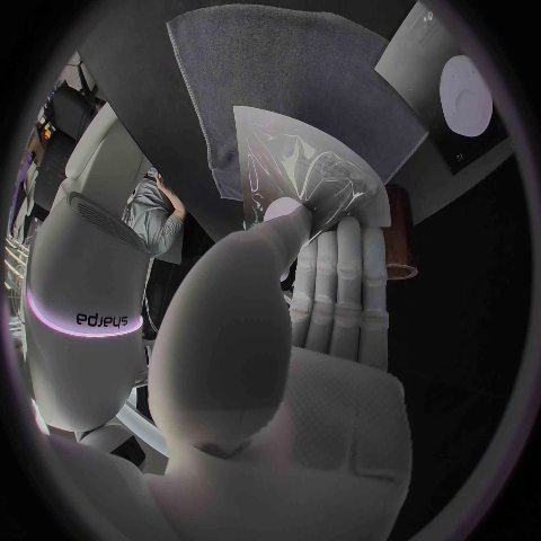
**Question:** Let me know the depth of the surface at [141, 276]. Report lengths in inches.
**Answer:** 9.5in

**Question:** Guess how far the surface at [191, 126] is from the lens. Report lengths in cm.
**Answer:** 18.0cm

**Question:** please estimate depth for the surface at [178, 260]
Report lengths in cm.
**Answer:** 131.5cm

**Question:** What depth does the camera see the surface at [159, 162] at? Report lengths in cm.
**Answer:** 25.6cm

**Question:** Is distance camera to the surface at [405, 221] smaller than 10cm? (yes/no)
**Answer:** No

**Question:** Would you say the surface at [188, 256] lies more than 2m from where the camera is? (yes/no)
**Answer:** No

